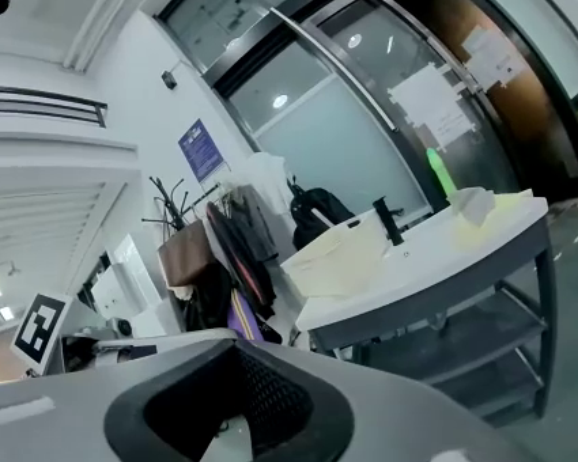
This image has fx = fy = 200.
Query: Give me the range from the camera to the spot at pixel (192,231).
Result: 100 cm
Query: Which is nearer in depth, the spot at pixel (110,75) or the spot at pixel (242,151)?
Result: the spot at pixel (242,151)
Query: Please tell me the depth of the spot at pixel (124,78) as seen from the camera.
Result: 164 cm
